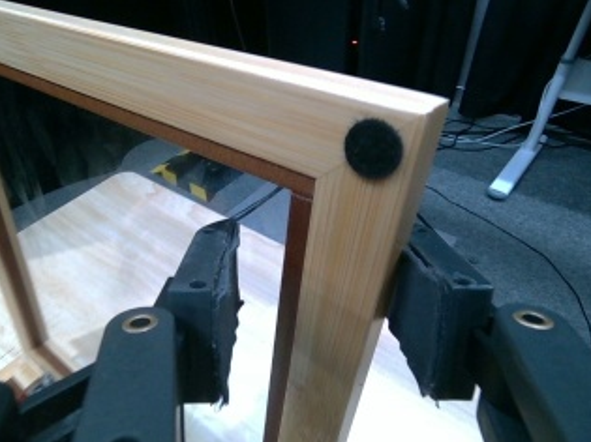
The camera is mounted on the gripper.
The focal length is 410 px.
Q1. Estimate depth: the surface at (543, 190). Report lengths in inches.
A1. Around 59.8 inches.

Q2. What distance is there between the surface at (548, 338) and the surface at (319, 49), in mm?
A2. Roughly 1479 millimetres in a straight line.

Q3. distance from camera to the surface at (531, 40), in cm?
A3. The camera is 165.2 centimetres from the surface at (531, 40).

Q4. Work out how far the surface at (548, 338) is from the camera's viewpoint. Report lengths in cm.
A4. The camera is 6.4 centimetres from the surface at (548, 338).

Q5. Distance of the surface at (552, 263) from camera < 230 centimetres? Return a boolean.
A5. True

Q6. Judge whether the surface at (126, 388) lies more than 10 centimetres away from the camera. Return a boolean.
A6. False

